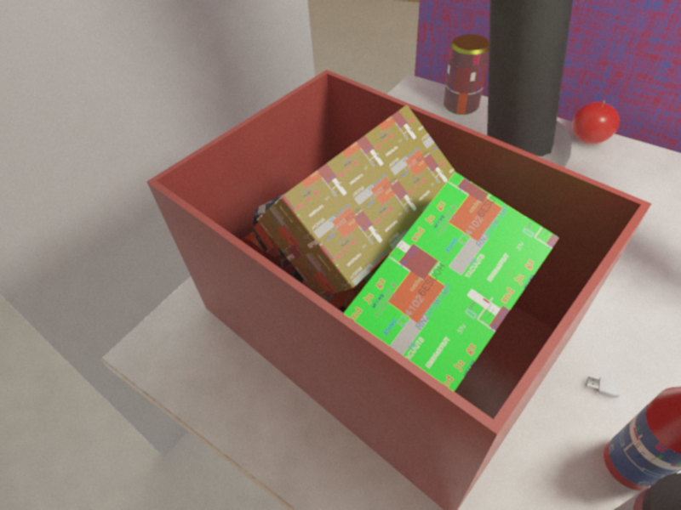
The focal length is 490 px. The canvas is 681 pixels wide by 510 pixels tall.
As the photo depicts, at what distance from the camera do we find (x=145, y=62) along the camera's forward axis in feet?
2.527

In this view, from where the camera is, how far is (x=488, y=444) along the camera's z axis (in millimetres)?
316

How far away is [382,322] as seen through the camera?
1.226 ft

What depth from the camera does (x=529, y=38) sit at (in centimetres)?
49.3

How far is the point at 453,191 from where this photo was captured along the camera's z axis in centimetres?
40.8

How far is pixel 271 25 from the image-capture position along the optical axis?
3.181ft

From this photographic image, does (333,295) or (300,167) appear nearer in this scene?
(333,295)

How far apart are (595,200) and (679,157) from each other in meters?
0.473

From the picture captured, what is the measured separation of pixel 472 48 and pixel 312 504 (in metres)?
0.712

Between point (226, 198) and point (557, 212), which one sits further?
point (226, 198)

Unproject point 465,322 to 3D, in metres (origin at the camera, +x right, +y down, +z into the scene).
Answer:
(0.095, 0.052, 0.371)

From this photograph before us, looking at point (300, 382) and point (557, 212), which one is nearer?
point (557, 212)

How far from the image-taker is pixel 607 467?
48.7 cm

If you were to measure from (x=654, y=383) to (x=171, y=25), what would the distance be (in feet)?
2.762

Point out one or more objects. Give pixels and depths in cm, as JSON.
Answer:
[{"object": "plug", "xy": [604, 387], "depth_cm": 53.2}, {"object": "can", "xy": [466, 73], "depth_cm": 82.4}, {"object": "box", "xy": [358, 204], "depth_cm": 41.8}]

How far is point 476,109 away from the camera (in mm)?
886

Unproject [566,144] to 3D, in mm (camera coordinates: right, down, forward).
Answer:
(293, -143, 631)

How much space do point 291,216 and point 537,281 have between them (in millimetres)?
320
